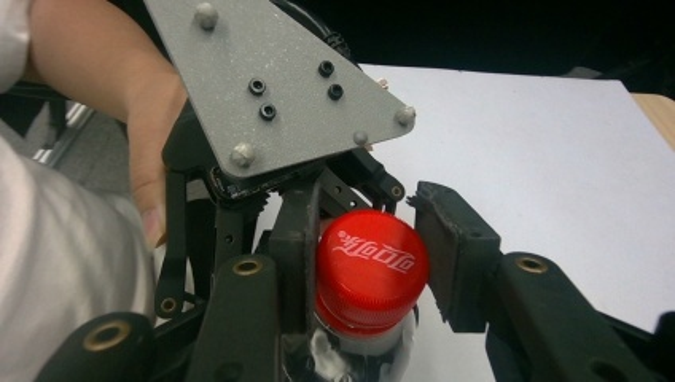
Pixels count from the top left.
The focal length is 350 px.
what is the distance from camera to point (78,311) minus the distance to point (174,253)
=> Roughly 0.137 m.
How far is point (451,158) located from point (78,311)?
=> It's about 0.380 m.
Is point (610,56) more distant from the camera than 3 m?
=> no
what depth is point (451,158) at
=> 0.398 m, roughly.
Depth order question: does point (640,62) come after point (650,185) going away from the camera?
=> yes
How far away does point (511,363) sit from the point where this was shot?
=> About 0.063 m from the camera.
